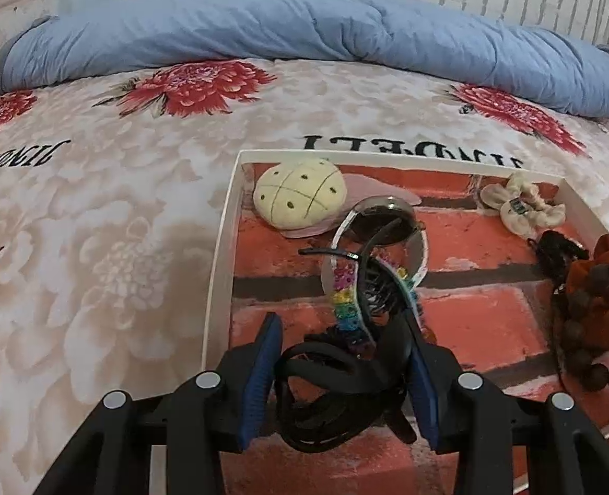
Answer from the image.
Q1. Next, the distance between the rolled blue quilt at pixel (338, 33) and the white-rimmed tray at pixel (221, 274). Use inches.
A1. In the real scene, the rolled blue quilt at pixel (338, 33) and the white-rimmed tray at pixel (221, 274) are separated by 21.6 inches, point to point.

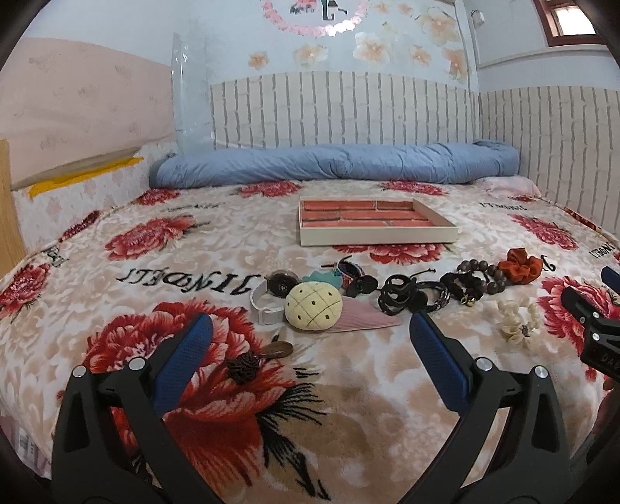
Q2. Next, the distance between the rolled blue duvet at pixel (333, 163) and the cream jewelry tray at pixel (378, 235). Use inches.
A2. In the real scene, the rolled blue duvet at pixel (333, 163) and the cream jewelry tray at pixel (378, 235) are separated by 26.3 inches, point to point.

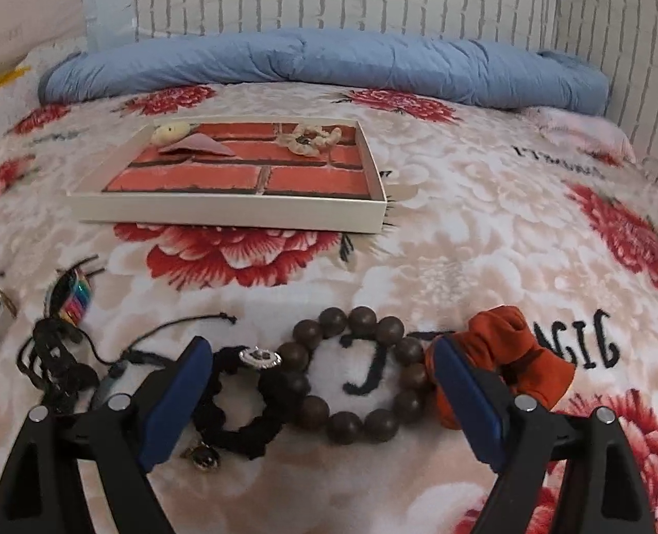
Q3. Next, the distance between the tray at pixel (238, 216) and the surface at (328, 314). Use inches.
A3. In the real scene, the tray at pixel (238, 216) and the surface at (328, 314) are separated by 5.1 inches, point to point.

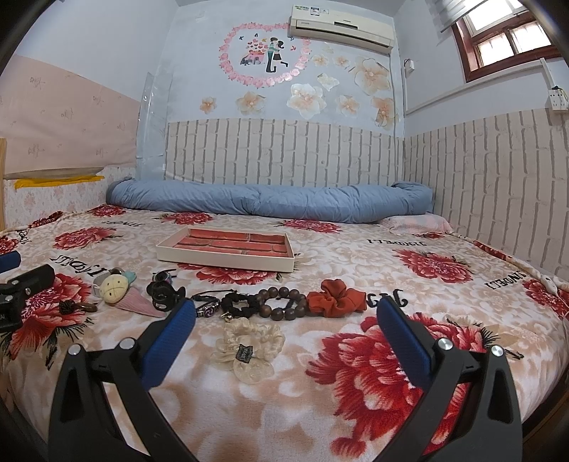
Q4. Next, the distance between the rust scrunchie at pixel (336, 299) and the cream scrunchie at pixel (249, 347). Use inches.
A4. In the real scene, the rust scrunchie at pixel (336, 299) and the cream scrunchie at pixel (249, 347) are separated by 6.6 inches, point to point.

